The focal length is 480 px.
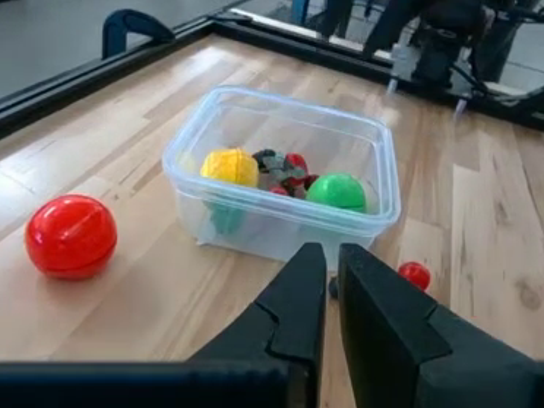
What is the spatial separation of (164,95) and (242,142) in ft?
0.48

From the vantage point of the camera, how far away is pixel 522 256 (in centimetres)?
41.6

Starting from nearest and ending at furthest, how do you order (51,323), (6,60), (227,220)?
(51,323), (227,220), (6,60)

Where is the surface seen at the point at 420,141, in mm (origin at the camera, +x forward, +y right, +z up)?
(577, 185, 78)

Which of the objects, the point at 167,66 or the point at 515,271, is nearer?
the point at 515,271

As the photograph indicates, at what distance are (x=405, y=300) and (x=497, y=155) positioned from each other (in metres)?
0.57

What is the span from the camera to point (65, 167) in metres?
0.41

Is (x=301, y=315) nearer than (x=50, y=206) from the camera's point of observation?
Yes

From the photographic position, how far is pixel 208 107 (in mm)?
403

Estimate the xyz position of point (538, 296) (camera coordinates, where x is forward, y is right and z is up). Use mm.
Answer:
(375, 217, -75)

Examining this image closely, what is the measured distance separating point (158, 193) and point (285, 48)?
441 mm

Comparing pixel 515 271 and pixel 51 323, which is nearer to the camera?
pixel 51 323

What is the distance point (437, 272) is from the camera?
377 mm

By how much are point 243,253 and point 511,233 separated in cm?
26.4

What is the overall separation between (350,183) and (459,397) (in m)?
0.35

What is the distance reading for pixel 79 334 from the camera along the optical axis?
11.17 inches

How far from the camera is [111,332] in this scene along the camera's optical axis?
0.945ft

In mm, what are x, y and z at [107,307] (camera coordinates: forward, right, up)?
(301, -102, -64)

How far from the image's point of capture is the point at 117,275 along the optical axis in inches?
12.79

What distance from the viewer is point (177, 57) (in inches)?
26.09

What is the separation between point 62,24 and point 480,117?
10.293 feet

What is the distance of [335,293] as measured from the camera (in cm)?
32.9

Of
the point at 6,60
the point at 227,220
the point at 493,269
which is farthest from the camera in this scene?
the point at 6,60
